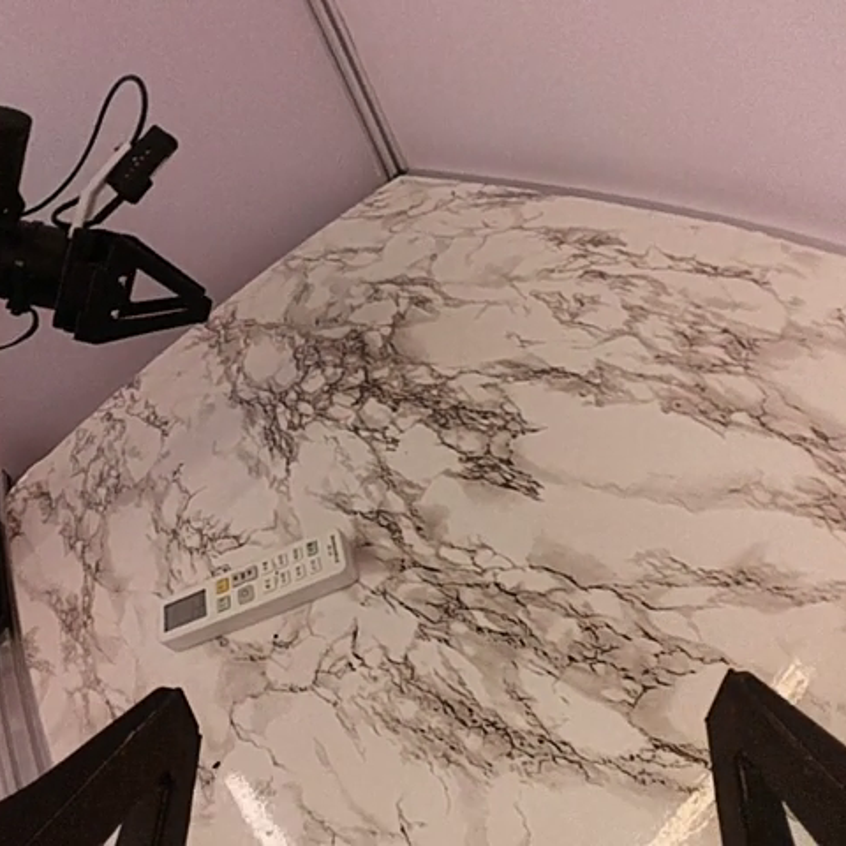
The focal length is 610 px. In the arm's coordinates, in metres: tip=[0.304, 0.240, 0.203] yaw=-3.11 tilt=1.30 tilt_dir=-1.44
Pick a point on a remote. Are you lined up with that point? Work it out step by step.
Remote: pixel (309, 568)
Where the gripper would land if lowered straight down: (591, 839)
Offset right in the image ≈ -0.149 m
Offset up in the image ≈ 0.168 m
Image right, in the arm's axes = (cos(yaw), sin(yaw)) = (cos(-3.11), sin(-3.11)) = (-1.000, -0.032)
Image up, in the arm's axes = (-sin(yaw), cos(yaw)) = (0.032, -1.000)
Move = offset right × image right + offset up × image up = -0.149 × (-1.000, -0.032) + 0.168 × (0.032, -1.000) = (0.154, -0.163) m
Goal = tip + move = (0.304, 0.240) + (0.154, -0.163) = (0.458, 0.077) m
Distance to move = √(0.154² + (-0.163)²) = 0.224 m
Lined up (within 0.02 m)? 0.224 ≥ 0.02, so no
